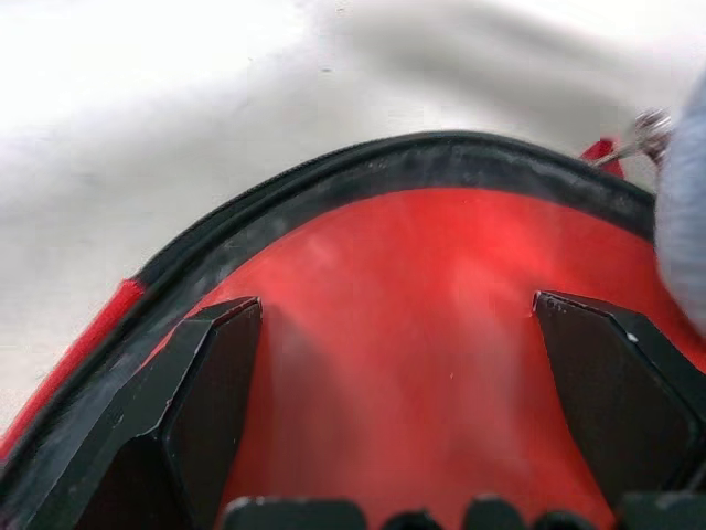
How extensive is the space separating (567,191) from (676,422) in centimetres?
8.2

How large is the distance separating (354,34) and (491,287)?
0.458 ft

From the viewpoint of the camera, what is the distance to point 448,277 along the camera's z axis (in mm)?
112

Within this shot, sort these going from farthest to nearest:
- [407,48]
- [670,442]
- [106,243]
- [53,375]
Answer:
1. [407,48]
2. [106,243]
3. [53,375]
4. [670,442]

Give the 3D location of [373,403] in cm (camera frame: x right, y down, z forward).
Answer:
(0.6, 3.0, 9.5)

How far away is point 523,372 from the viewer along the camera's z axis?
99 millimetres

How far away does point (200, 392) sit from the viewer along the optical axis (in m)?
0.067

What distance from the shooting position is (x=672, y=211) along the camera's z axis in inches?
4.24

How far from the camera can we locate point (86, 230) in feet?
0.394

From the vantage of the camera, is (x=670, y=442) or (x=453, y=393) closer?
(x=670, y=442)

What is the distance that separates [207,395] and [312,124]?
0.385ft

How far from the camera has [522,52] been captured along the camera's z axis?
0.198 meters

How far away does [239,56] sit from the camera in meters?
0.175

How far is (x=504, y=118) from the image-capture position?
0.575 ft

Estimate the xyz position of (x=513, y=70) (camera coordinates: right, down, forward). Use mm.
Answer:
(74, -86, 191)

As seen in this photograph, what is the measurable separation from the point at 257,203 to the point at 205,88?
0.240 feet

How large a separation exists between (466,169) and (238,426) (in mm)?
95

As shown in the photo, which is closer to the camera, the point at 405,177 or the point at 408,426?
the point at 408,426

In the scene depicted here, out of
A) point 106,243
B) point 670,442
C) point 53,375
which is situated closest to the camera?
point 670,442

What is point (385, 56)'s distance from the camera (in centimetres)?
18.7

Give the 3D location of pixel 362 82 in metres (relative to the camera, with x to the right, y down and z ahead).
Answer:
(0.006, -0.075, 0.177)

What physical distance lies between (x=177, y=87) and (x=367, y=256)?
0.342ft

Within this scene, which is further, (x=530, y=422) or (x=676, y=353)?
(x=530, y=422)
